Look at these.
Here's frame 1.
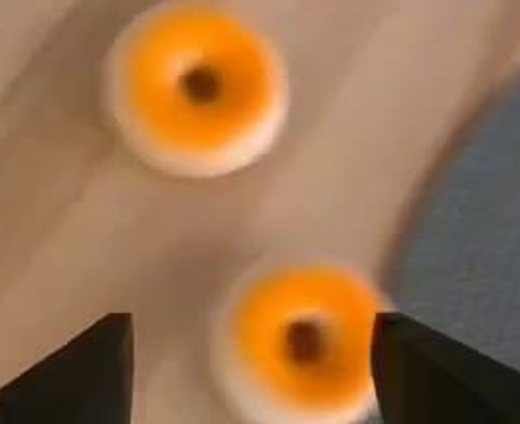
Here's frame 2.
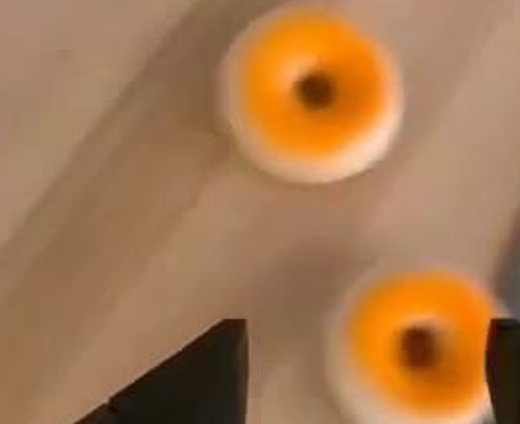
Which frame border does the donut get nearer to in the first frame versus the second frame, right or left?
left
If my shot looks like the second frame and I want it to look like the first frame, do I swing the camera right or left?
right
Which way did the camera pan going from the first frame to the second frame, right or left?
left
